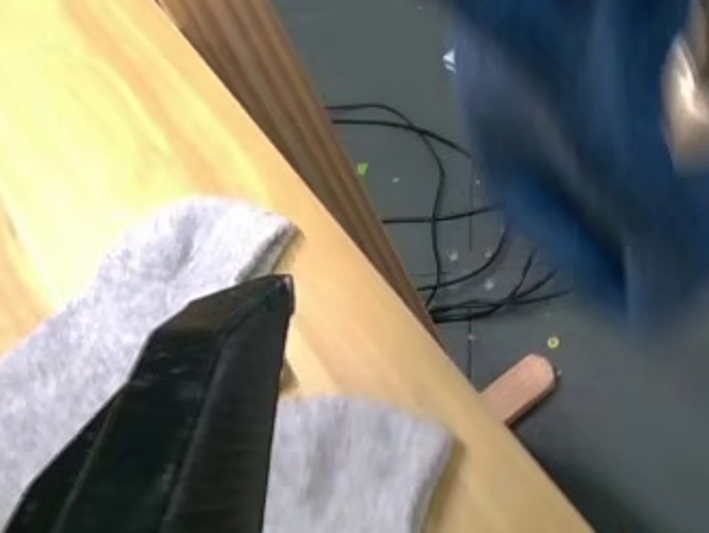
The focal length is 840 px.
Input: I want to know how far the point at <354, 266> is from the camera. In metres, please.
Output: 0.300 m, roughly.
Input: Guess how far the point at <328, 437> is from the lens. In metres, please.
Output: The camera is 0.262 m from the point at <328, 437>.
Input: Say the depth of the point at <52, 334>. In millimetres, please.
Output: Roughly 317 mm from the viewpoint.
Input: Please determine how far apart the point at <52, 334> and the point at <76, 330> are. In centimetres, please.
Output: Estimated: 0.9 cm.
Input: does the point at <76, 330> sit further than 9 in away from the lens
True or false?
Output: true
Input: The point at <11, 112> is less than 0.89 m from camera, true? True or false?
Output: true
